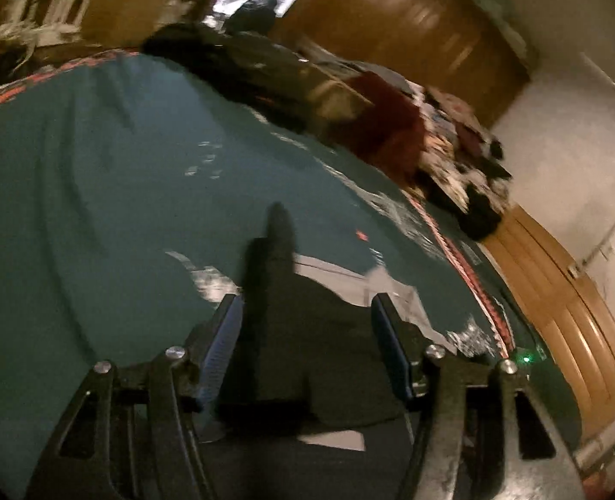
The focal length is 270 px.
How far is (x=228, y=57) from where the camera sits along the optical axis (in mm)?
570

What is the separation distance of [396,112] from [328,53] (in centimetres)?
62.7

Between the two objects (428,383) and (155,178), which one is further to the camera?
(155,178)

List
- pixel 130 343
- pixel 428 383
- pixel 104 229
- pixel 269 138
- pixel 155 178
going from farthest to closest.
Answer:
pixel 269 138 > pixel 155 178 > pixel 104 229 > pixel 130 343 > pixel 428 383

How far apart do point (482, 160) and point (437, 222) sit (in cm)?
80.6

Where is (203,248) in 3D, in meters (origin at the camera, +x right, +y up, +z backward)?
(-0.107, 0.001, -0.256)

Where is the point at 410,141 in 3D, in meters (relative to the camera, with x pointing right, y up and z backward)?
(0.582, 0.602, -1.314)

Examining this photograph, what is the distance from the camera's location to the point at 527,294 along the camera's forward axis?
1015 mm

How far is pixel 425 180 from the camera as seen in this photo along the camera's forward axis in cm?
147.0

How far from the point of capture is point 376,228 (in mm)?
642

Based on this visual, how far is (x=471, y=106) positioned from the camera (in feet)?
5.304

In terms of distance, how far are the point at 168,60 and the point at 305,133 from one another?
52.3cm

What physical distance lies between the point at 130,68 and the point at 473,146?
1.892m

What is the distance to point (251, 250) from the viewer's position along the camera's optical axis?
0.302 meters

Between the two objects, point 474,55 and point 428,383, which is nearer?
point 428,383

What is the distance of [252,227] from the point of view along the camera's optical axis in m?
0.331

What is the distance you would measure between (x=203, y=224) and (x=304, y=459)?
254 mm

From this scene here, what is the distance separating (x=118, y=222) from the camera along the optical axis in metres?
0.196

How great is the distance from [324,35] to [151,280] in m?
1.883

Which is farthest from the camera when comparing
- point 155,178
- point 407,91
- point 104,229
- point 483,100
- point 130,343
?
point 483,100

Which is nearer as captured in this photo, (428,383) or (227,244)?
(428,383)

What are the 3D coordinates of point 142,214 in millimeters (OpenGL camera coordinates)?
(-162, 33, -221)

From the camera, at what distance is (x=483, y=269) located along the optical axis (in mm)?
997
